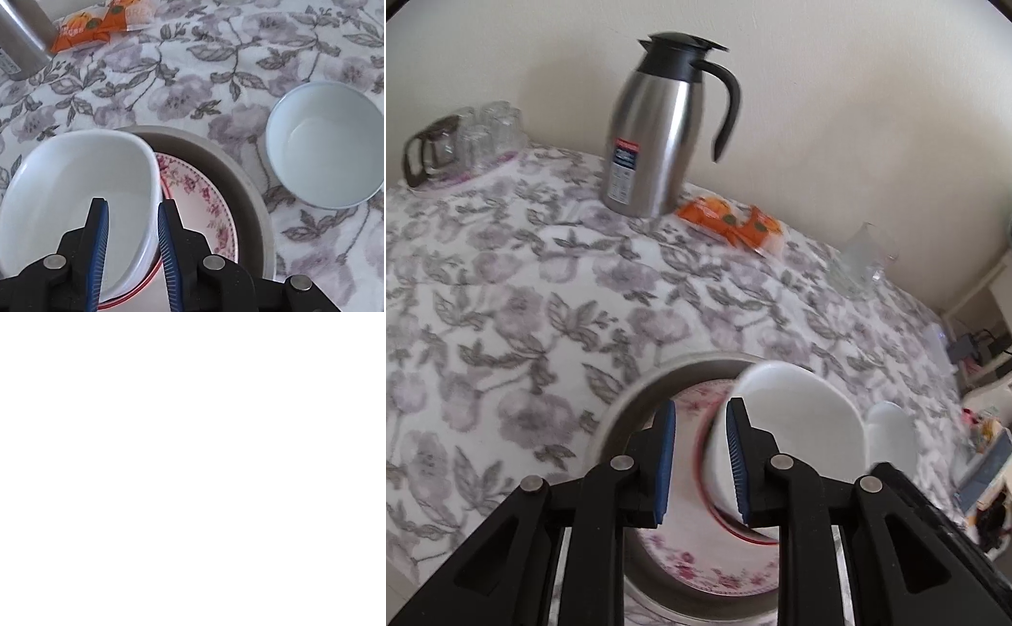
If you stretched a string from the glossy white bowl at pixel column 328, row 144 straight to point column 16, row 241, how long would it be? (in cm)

About 26.5 cm, straight-line.

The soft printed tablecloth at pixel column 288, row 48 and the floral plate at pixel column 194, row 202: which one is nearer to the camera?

The floral plate.

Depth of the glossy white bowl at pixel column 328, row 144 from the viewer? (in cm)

Approximately 25.0 cm.

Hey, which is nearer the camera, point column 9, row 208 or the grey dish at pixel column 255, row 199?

Point column 9, row 208 is closer to the camera.

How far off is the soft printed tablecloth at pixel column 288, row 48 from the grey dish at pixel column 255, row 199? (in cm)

About 21.7 cm.

